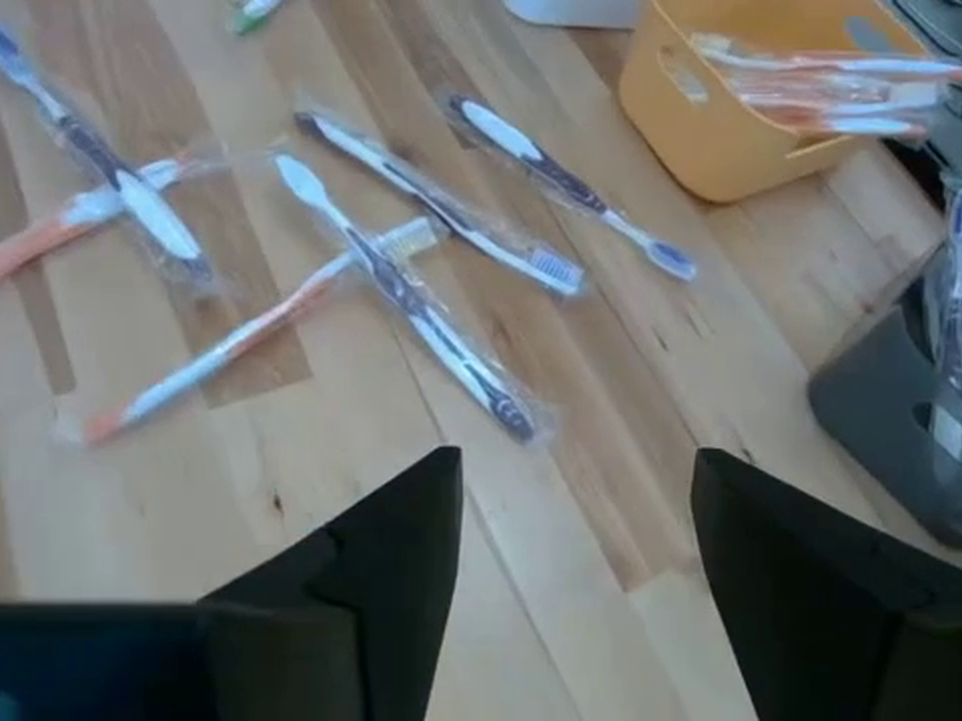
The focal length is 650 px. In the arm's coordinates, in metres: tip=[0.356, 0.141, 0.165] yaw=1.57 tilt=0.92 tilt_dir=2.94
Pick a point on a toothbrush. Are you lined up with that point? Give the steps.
Toothbrush: pixel (473, 113)
Where the gripper would land, going straight down: (432, 629)
Gap right in the picture ≈ 0.004 m
Gap up in the picture ≈ 0.294 m
Picture right, in the arm's axes = (cos(yaw), sin(yaw)) = (cos(1.57), sin(1.57)) = (0.001, 1.000)
Picture up, in the arm's axes = (-sin(yaw), cos(yaw)) = (-1.000, 0.001)
Move = gap right * picture right + gap up * picture up = 0.004 * (0.001, 1.000) + 0.294 * (-1.000, 0.001) = (-0.294, 0.004) m
Target = tip + move = (0.356, 0.141) + (-0.294, 0.004) = (0.062, 0.145) m
Distance to move = sqrt((-0.294)^2 + 0.004^2) = 0.294 m
Lined up (within 0.02 m)? 0.294 >= 0.02, so no
